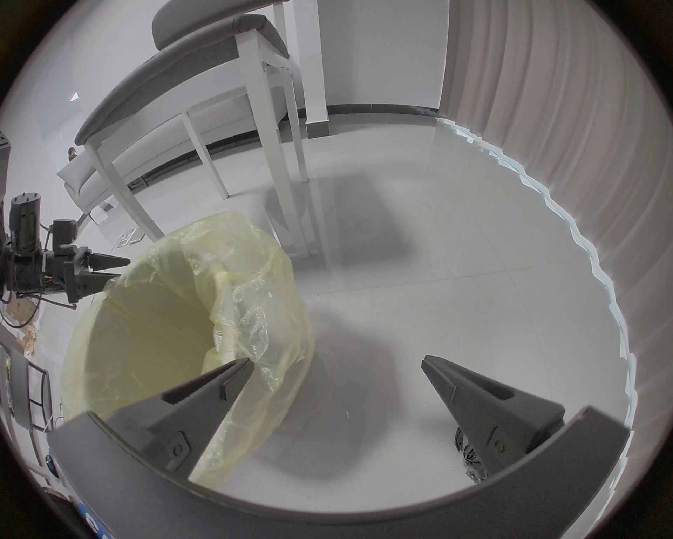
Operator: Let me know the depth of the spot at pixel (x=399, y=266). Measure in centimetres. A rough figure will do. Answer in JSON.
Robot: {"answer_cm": 40}
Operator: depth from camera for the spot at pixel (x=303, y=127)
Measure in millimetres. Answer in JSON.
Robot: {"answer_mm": 1144}
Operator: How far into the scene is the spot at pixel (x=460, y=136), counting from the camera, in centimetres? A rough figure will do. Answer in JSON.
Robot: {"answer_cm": 103}
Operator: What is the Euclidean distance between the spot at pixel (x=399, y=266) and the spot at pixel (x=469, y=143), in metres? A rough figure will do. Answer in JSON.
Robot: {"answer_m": 1.31}
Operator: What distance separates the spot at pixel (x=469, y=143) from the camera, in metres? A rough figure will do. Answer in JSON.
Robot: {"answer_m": 0.95}
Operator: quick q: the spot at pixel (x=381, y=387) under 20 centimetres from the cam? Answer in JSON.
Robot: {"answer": false}
